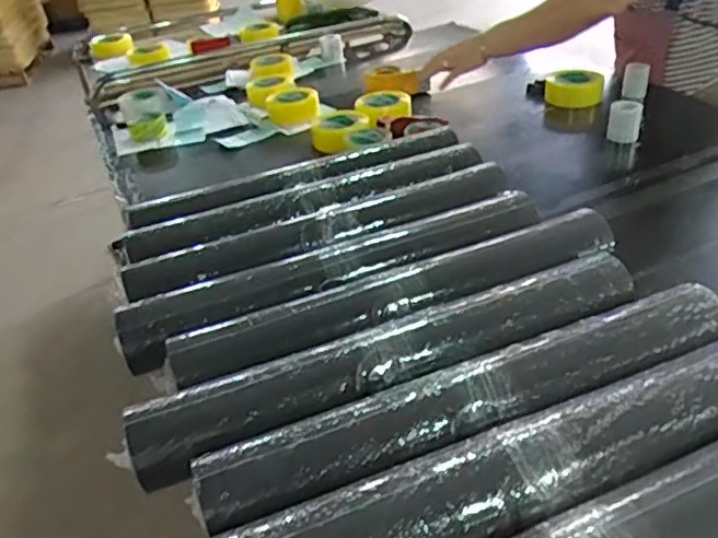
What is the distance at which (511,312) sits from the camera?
73.0 cm

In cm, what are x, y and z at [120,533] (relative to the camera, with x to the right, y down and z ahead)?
(-53.0, 58.8, 138.6)

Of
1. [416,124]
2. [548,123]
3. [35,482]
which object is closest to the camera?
[416,124]

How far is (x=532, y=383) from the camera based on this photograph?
642 mm

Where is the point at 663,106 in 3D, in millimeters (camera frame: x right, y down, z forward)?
(676, -360, 1381)

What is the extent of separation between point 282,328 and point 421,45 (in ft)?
4.830

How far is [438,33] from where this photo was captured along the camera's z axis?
2001 millimetres

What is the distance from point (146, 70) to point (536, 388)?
1.360 metres

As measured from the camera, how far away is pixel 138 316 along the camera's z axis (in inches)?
29.85

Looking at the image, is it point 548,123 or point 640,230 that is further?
point 548,123

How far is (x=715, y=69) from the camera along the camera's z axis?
4.506ft

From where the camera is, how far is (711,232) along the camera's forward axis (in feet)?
3.202

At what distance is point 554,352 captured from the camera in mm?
660

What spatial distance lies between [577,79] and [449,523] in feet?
3.931

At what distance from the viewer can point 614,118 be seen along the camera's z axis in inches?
48.35

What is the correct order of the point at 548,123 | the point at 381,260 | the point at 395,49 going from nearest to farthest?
the point at 381,260 < the point at 548,123 < the point at 395,49

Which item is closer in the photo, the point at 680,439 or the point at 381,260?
the point at 680,439

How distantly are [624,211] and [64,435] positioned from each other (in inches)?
61.56

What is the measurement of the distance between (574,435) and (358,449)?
0.648 feet

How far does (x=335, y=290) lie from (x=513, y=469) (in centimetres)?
32.9

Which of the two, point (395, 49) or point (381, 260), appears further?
point (395, 49)

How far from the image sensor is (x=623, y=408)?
57.9 cm

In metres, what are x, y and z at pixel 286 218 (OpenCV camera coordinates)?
(-0.110, -0.077, 0.941)
